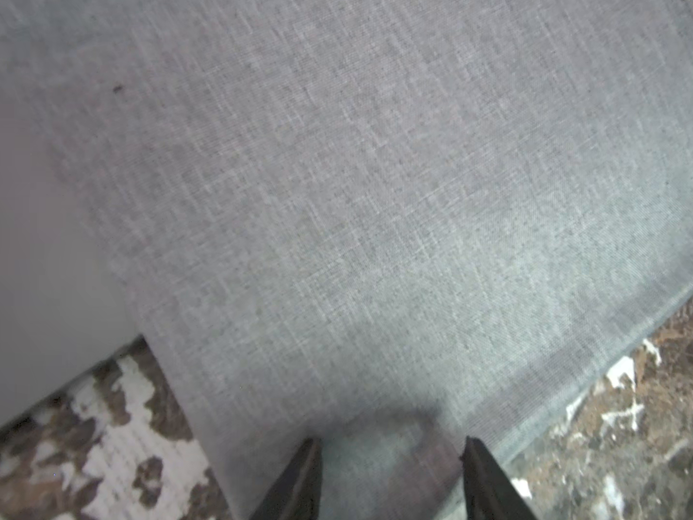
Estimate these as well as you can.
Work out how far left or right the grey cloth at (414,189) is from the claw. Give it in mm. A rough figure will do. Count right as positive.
7
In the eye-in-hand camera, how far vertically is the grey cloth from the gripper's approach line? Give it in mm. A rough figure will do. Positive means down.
-62
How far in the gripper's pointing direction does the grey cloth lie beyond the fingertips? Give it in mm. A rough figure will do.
43
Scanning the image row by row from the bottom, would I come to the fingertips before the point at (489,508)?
no
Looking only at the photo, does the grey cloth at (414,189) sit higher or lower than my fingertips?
higher
